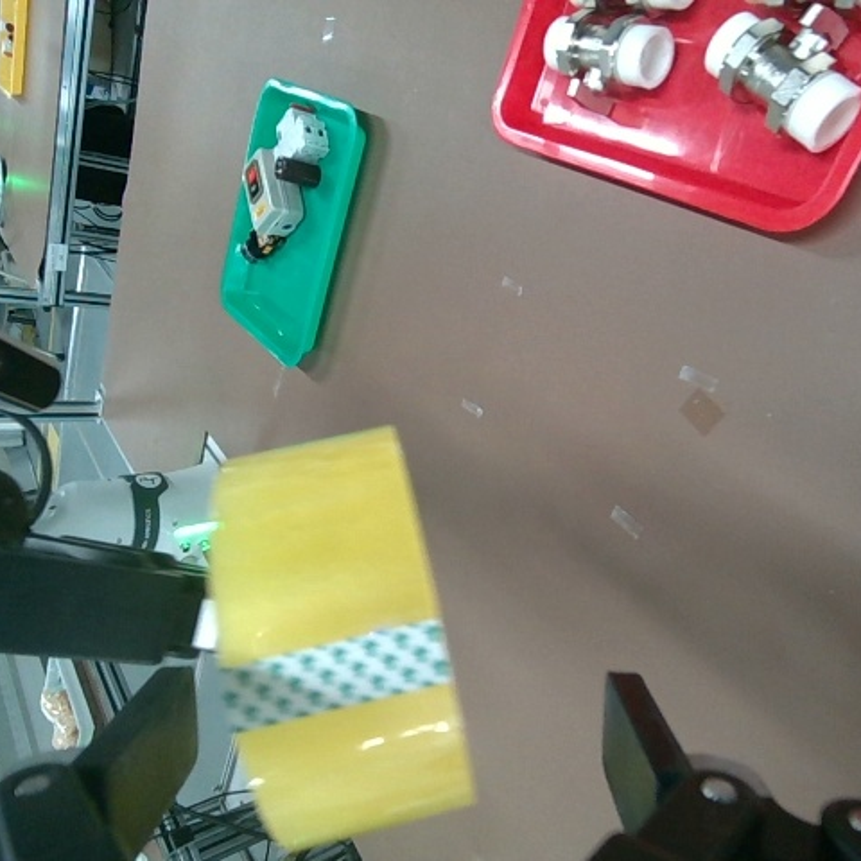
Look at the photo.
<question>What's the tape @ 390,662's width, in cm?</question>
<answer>Approx. 2.0 centimetres</answer>
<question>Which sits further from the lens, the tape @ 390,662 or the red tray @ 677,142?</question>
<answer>The red tray</answer>
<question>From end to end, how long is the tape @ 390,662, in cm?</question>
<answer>Approx. 7.1 centimetres</answer>
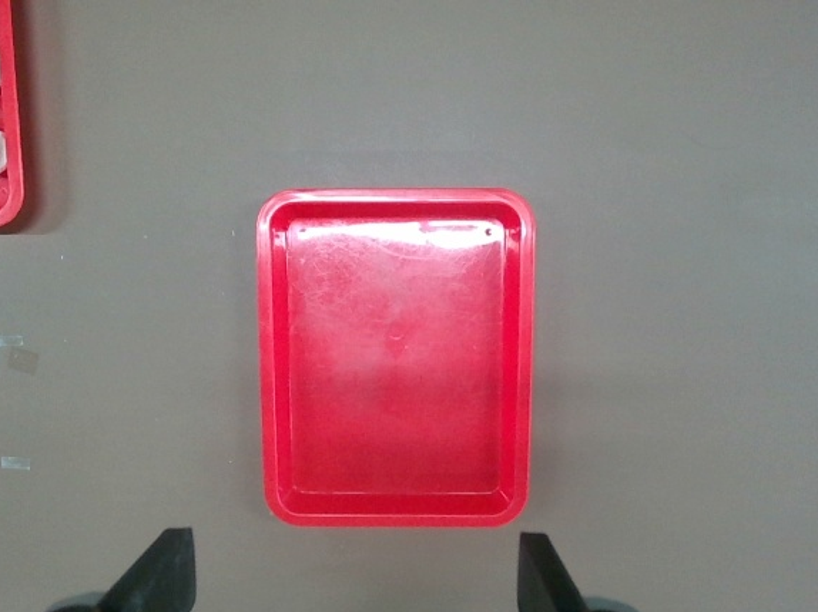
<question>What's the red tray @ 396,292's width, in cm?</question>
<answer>Approx. 26.2 centimetres</answer>
